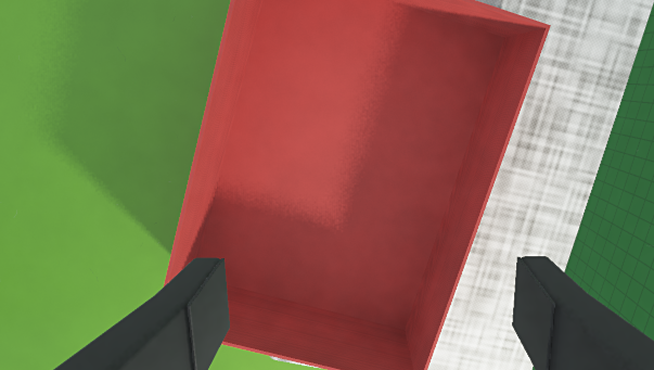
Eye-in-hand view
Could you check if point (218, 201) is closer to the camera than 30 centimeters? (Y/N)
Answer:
N
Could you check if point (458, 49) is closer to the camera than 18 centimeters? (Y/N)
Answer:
N
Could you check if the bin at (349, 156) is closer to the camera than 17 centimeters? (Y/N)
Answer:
N
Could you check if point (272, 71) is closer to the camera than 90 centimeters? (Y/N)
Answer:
Y
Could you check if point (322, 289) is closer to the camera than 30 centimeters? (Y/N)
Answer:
N
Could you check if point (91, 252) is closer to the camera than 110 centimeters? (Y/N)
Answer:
Y
